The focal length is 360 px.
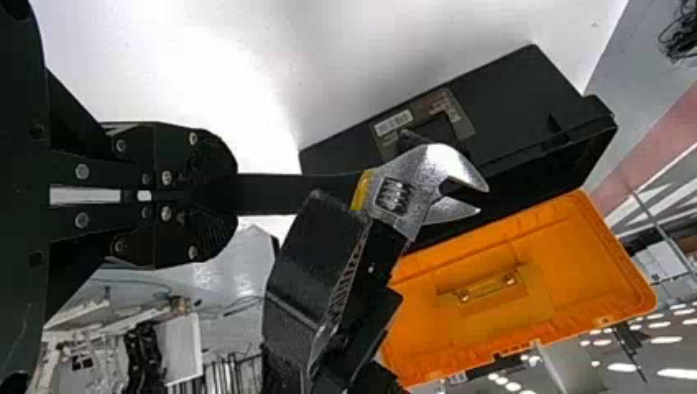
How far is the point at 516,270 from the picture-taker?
534 mm

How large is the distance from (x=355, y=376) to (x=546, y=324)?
37.6cm

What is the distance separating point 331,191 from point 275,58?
0.716ft

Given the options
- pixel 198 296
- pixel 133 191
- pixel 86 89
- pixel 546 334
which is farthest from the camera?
pixel 198 296

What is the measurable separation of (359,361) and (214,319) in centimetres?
428.8

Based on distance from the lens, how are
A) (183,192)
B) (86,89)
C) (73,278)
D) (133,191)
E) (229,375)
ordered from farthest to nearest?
(229,375)
(86,89)
(183,192)
(133,191)
(73,278)

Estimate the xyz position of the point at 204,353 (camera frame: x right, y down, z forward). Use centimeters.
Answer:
(-197.2, 217.6, 485.4)

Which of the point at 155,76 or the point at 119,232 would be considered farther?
the point at 155,76

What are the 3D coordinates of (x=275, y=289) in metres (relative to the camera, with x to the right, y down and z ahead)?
(-0.025, 0.032, 0.121)

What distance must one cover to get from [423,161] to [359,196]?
3.7 cm

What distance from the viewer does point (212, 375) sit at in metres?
4.752

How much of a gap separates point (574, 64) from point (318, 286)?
54.4 cm

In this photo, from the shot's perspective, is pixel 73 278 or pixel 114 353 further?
pixel 114 353

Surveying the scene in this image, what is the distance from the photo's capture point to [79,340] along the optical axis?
2994 mm

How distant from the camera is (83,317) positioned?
291.2cm

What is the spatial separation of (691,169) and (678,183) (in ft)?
1.165

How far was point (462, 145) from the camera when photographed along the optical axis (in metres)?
0.400

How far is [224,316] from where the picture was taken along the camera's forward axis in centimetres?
399.6

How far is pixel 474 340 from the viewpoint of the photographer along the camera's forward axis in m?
0.515

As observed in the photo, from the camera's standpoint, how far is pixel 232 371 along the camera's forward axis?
16.221 feet

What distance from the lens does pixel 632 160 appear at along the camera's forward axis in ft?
10.553

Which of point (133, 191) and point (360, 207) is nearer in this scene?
point (133, 191)

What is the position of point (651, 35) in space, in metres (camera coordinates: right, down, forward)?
(1.503, -0.797, 1.754)
